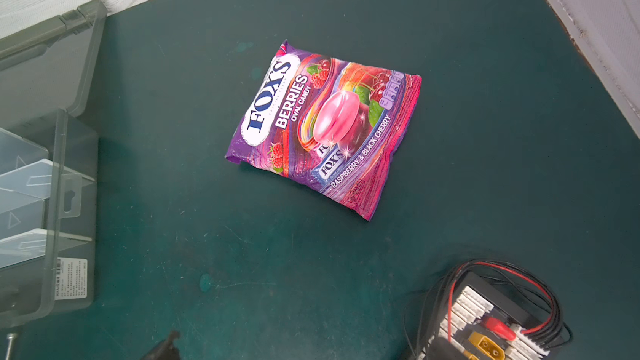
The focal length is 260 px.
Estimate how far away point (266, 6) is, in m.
0.32
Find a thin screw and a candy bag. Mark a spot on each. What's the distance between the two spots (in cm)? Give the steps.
Thin screw: pixel (10, 345), depth ≈ 25.9 cm
Candy bag: pixel (322, 128), depth ≈ 22.6 cm
Difference across the image ≈ 36.9 cm
Depth difference = 25.9 - 22.6 = 3.3 cm
Total distance = √(difference across the image² + depth difference²) = √(36.9² + 3.3²) = 37.0 cm
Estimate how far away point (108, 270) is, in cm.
26.3
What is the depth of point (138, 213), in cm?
27.5
